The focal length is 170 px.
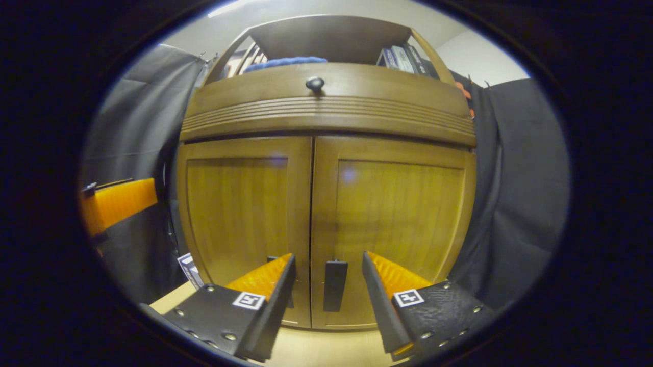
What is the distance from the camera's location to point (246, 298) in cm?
6.2

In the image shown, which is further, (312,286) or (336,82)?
(312,286)

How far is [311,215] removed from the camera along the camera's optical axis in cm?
20.4

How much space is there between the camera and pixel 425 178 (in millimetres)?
193

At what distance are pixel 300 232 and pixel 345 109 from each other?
0.189 meters

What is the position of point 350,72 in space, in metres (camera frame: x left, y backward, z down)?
(-0.036, -0.184, -0.194)

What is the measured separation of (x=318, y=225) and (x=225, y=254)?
0.177 meters

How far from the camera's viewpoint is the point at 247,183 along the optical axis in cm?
19.8

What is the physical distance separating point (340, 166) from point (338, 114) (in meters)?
0.076

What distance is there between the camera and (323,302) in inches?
8.47

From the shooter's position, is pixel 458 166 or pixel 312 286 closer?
pixel 458 166

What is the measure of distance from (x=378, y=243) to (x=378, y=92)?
0.785 feet

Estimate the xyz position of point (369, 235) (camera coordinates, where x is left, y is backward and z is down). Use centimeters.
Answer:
(-5.8, -20.4, 7.3)

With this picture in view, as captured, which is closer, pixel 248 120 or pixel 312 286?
pixel 248 120

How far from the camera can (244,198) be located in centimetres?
20.1

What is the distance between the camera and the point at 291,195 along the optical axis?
19.8 cm

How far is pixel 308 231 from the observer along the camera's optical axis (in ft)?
0.669

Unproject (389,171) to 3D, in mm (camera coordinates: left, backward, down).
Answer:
(-79, -194, -23)

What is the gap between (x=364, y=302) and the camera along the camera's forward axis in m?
0.224

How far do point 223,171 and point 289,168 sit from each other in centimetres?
10.0

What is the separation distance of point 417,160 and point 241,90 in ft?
0.939
